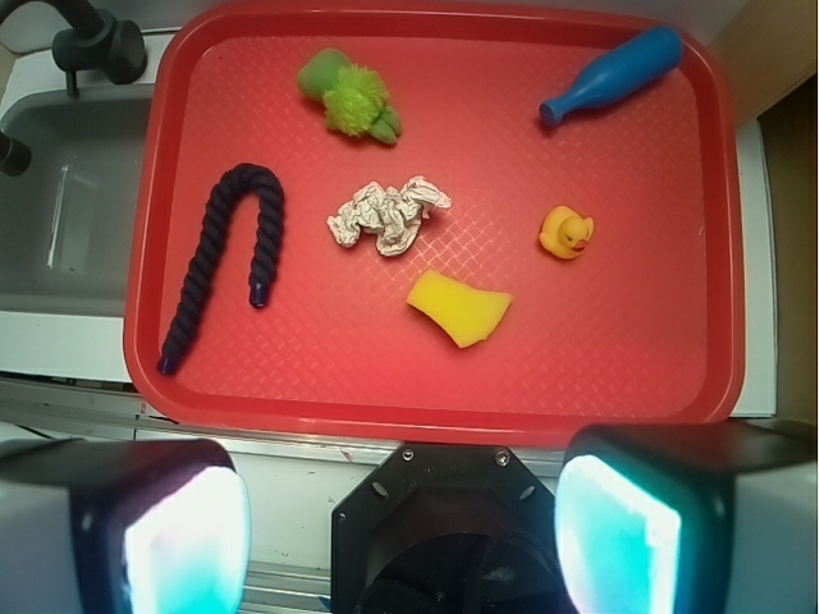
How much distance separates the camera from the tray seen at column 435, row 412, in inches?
11.0 inches or so.
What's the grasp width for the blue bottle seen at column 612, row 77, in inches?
I'd estimate 1.3 inches.
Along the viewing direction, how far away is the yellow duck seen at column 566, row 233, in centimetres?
The camera is 27.4 centimetres from the yellow duck seen at column 566, row 233.
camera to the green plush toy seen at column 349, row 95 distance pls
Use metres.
Close to 0.283 metres.
